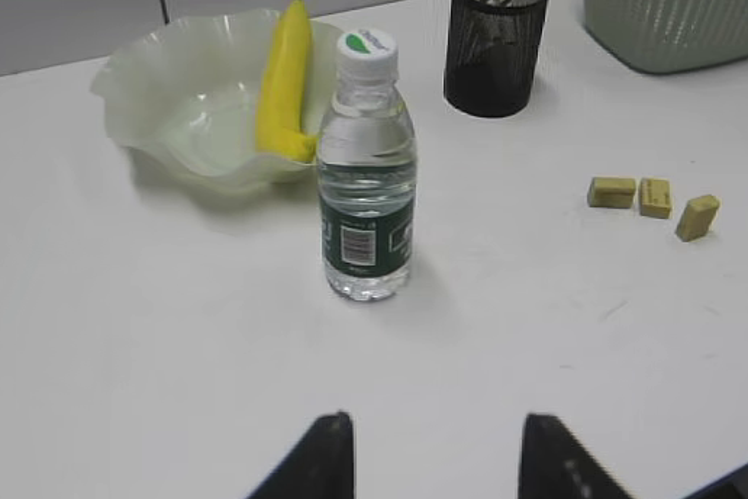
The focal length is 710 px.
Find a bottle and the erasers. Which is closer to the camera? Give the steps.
Bottle: pixel (368, 186), depth ≈ 39.7 cm
Erasers: pixel (654, 203), depth ≈ 53.2 cm
Comparison: 39.7 < 53.2
Closer to the camera: bottle
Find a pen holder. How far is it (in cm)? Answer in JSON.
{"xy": [496, 42], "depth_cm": 57.0}
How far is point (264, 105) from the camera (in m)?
0.552
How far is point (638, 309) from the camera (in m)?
0.475
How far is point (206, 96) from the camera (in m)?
0.610
